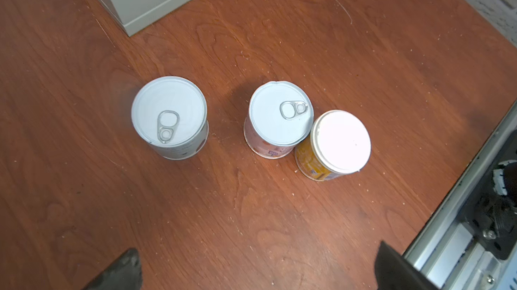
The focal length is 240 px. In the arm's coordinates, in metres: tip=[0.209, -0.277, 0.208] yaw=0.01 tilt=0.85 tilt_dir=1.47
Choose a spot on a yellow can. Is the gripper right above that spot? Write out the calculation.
Yellow can: at (334, 152)
Going straight down, the gripper lands at: (234, 236)
Offset right in the picture ≈ 0.098 m
Offset up in the picture ≈ 0.078 m
Picture right, in the arm's axes = (cos(yaw), sin(yaw)) = (cos(0.01), sin(0.01)) = (1.000, 0.010)
Picture up, in the arm's axes = (-sin(yaw), cos(yaw)) = (-0.010, 1.000)
Move = offset right × picture right + offset up × picture up = 0.098 × (1.000, 0.010) + 0.078 × (-0.010, 1.000) = (0.097, 0.079) m
New position = tip + move = (0.209, -0.277) + (0.097, 0.079) = (0.306, -0.198) m
Distance to move = √(0.097² + 0.079²) = 0.125 m
Lined up (within 0.02 m)? 0.125 ≥ 0.02, so no
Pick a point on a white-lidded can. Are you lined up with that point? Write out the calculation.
White-lidded can: at (170, 121)
Going straight down, the gripper lands at: (234, 236)
Offset right in the picture ≈ -0.075 m
Offset up in the picture ≈ 0.107 m
Picture right, in the arm's axes = (cos(yaw), sin(yaw)) = (cos(0.01), sin(0.01)) = (1.000, 0.010)
Picture up, in the arm's axes = (-sin(yaw), cos(yaw)) = (-0.010, 1.000)
Move = offset right × picture right + offset up × picture up = -0.075 × (1.000, 0.010) + 0.107 × (-0.010, 1.000) = (-0.076, 0.106) m
New position = tip + move = (0.209, -0.277) + (-0.076, 0.106) = (0.133, -0.171) m
Distance to move = √((-0.076)² + 0.106²) = 0.130 m
Lined up (within 0.02 m)? 0.130 ≥ 0.02, so no
